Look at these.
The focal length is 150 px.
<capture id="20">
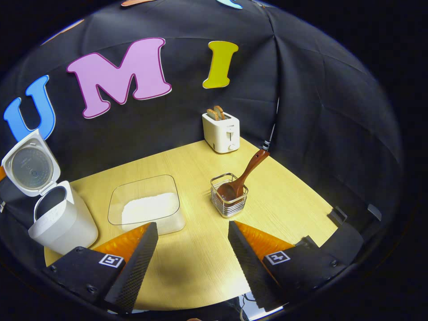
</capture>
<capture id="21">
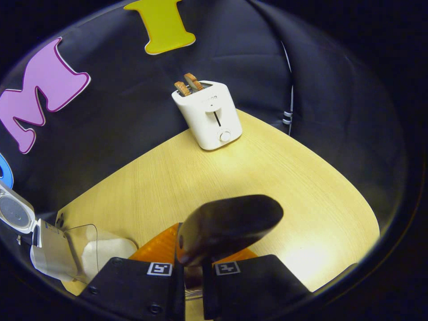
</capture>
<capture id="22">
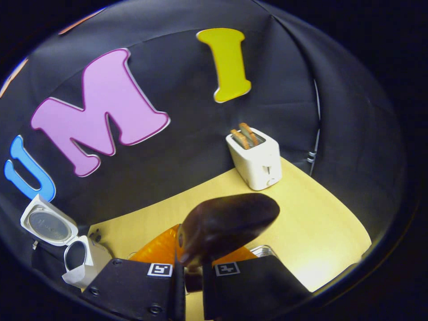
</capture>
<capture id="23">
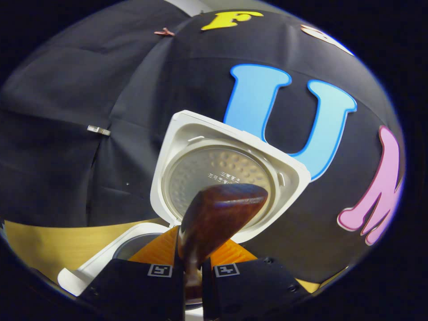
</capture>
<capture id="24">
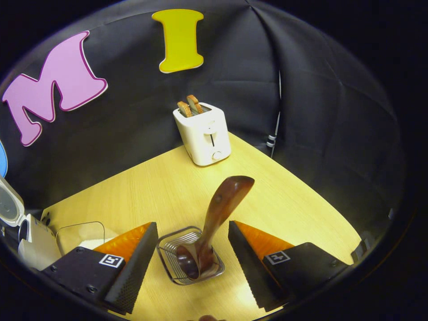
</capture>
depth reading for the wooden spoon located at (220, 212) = 12.2 cm
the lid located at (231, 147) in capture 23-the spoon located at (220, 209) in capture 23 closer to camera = the spoon
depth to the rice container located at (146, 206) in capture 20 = 40.0 cm
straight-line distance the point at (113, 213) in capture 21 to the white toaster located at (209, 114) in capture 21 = 41.0 cm
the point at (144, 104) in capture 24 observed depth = 38.2 cm
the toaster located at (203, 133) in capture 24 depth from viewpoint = 37.1 cm
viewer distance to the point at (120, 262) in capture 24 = 5.0 cm
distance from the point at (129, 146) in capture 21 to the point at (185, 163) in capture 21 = 22.9 cm
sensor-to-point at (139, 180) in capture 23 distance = 52.7 cm
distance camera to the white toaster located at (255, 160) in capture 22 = 41.5 cm
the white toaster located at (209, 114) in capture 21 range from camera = 30.2 cm
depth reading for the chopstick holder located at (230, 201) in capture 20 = 33.4 cm
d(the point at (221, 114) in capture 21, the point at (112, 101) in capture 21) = 30.0 cm
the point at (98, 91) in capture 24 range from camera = 24.1 cm
